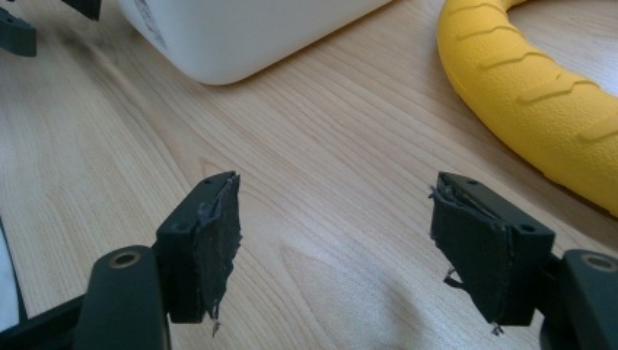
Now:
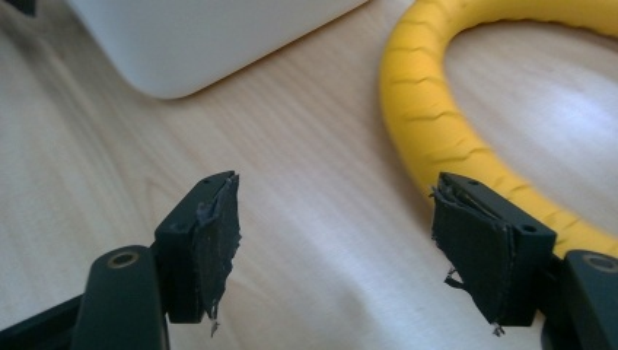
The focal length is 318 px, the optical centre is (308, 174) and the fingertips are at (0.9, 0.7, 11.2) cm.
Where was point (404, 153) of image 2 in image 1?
[478, 114]
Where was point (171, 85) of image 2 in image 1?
[222, 71]
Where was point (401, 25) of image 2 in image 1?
out of view
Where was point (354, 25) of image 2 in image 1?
[398, 13]
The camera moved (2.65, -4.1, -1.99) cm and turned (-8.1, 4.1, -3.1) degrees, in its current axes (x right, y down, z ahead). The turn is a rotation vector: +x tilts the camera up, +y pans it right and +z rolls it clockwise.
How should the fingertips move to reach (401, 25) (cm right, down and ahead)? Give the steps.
In image 1: out of view, so can't triangulate
Estimated depth ≈ 21.1 cm
Right of the camera = (x - centre x) · depth / focal length = (401 - 308) · 21.1 / 318 = 6.2 cm
Down from the camera = (y - centre y) · depth / focal length = (25 - 174) · 21.1 / 318 = -9.9 cm
From the fingertips = (right, down, depth) - fingertips = (6.2, -9.9, 21.1) - (0.9, 0.7, 11.2) = (5.3, -10.6, 9.9) cm
Is that point where the fingertips would close? no
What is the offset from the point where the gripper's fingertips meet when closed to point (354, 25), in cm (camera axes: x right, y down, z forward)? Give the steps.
In image 1: (398, 13)
Lens distortion: small
Without the rotation = (398, 13) rotated by (8.1, -4.1, 3.1) degrees = (391, -39)
Disparity in y = -39 - 25 = -64 px
Pixels from centre = -39 - 174 = -213 px
Depth = (focal length · move down - pixels from centre · move ahead) / disparity = (318 · (-4.1) - (-213) · (-1.99)) / (-64) = (-1303.8 - 423.87) / (-64) = -1727.67 / (-64) = 27.0 cm
Right of the camera = (x - centre x) · depth / focal length = (354 - 308) · 27.0 / 318 = 3.9 cm
Down from the camera = (y - centre y) · depth / focal length = (25 - 174) · 27.0 / 318 = -12.7 cm
From the fingertips = (right, down, depth) - fingertips = (3.9, -12.7, 27.0) - (0.9, 0.7, 11.2) = (3.0, -13.4, 15.8) cm
Is that point where the fingertips would close? no
